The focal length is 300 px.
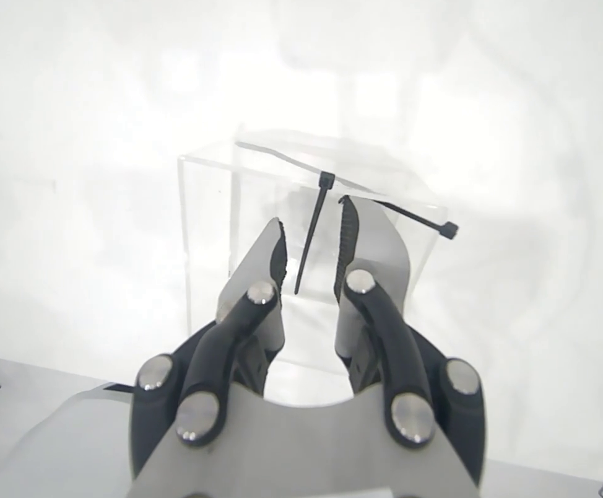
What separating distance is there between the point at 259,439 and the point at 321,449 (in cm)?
1.5

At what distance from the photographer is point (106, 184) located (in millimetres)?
149

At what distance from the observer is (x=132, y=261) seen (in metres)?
0.174

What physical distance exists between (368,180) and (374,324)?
0.073m

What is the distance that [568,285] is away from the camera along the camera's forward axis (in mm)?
134

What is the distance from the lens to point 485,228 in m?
0.125

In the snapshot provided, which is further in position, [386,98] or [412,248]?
[412,248]

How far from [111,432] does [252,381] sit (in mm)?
483

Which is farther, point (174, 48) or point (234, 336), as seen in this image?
point (174, 48)

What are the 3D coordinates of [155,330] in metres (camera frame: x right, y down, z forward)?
(-0.100, 0.056, 0.205)

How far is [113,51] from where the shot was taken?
113mm

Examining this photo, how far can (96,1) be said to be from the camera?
0.342 ft

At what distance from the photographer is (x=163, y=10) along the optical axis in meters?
0.102

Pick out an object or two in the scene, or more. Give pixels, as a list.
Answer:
- hanging zip tie (311,236)
- clear box (205,223)

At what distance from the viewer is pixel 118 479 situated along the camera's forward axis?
387mm

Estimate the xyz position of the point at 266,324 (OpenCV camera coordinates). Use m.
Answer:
(-0.008, 0.019, 0.076)

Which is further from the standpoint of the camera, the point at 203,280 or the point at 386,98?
the point at 203,280

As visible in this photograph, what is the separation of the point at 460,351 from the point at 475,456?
0.409 ft
